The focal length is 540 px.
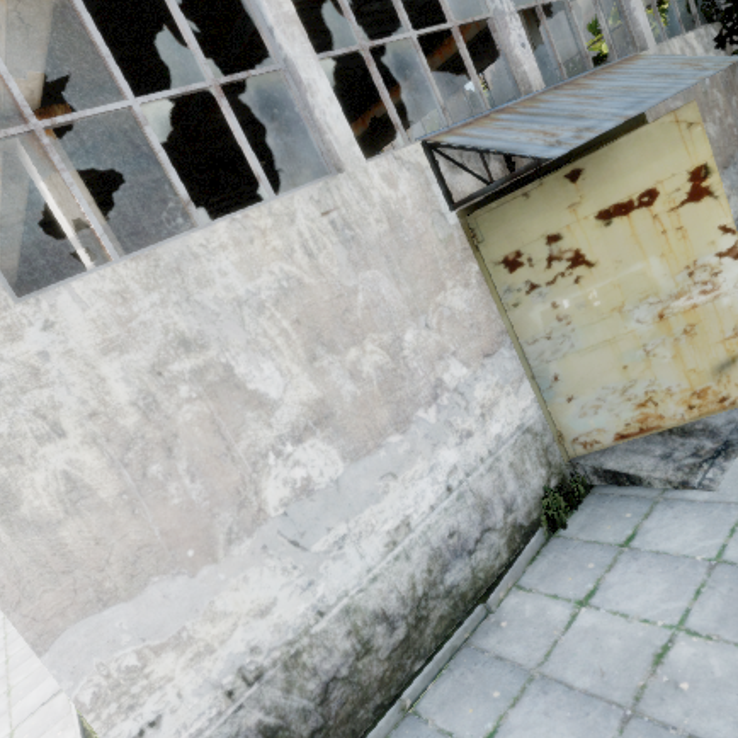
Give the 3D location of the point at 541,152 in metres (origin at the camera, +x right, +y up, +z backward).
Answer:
(1.88, 2.35, -6.19)

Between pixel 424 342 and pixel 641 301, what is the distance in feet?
9.72

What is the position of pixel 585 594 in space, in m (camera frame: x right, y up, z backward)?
(2.45, -2.57, -6.08)

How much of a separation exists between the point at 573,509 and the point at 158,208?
21.4 metres

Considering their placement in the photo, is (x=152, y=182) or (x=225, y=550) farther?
(x=152, y=182)

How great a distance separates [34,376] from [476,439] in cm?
505

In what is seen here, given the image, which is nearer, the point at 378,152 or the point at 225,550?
the point at 225,550

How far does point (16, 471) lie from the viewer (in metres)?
4.19

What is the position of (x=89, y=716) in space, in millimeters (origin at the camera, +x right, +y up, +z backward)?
(-2296, -2857, -4224)

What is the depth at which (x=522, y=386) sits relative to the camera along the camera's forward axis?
25.5 ft

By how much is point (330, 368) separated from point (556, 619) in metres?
3.75

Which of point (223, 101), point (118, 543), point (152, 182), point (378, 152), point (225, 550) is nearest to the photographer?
point (118, 543)

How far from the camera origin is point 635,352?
7.48m

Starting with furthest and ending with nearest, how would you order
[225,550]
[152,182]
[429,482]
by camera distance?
[152,182]
[429,482]
[225,550]

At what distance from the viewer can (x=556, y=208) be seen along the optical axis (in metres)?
7.17

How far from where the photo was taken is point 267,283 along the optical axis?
5.68m

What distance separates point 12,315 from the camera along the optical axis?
433 centimetres

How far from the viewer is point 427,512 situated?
6.52m

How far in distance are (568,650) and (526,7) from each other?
9.36 meters

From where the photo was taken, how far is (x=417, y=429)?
658 centimetres

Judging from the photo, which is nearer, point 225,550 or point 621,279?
point 225,550

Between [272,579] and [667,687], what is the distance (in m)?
3.68

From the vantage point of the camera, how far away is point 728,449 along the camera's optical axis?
288 inches
